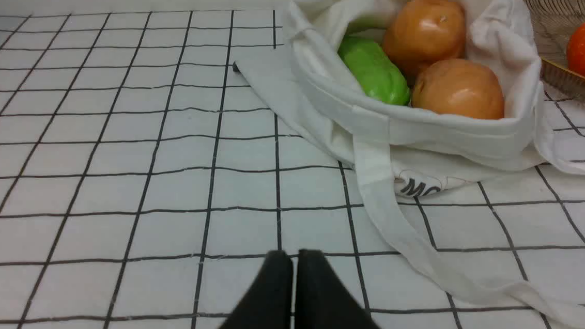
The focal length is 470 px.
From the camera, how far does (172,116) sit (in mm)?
392

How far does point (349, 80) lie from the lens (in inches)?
12.49

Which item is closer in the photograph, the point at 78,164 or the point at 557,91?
the point at 78,164

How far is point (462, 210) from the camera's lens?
0.313 meters

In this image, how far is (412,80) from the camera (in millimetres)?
376

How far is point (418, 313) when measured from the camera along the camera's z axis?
0.257 m

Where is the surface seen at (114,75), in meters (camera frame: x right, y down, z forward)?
(-0.169, -0.085, 0.442)

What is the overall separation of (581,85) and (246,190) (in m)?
0.284

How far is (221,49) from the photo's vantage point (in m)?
0.479

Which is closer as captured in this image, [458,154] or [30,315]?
[30,315]

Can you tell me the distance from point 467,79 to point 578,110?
0.151 metres

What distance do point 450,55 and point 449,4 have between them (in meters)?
0.039

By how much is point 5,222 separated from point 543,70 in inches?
17.04

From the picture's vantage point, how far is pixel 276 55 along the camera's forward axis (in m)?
0.448

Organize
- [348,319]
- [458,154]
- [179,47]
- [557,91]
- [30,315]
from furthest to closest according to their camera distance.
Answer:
[179,47], [557,91], [458,154], [30,315], [348,319]

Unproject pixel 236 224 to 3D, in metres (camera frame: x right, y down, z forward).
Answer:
(-0.036, 0.039, 0.305)

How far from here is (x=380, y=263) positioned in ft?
0.925

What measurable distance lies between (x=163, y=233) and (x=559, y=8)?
478 mm

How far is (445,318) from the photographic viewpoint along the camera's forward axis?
0.836 ft

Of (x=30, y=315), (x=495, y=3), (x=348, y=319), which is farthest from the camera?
(x=495, y=3)

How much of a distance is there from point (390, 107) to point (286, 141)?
107 mm

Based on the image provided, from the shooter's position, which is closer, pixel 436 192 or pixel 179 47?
pixel 436 192

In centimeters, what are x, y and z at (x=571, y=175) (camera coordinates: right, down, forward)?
(19.9, 0.8, 33.7)
